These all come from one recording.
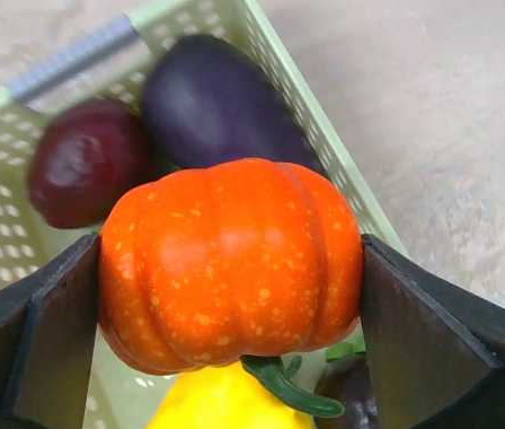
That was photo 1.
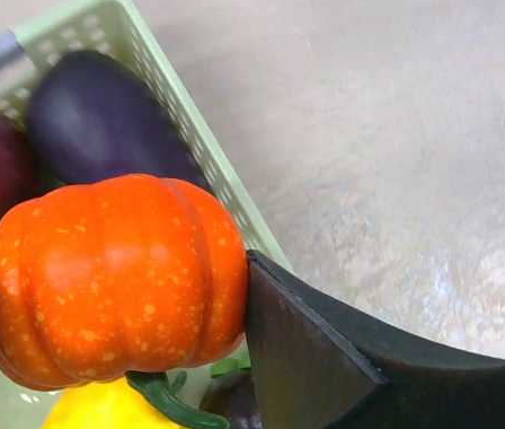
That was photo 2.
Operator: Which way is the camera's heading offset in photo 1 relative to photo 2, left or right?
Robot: left
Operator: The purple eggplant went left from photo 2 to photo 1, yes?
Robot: no
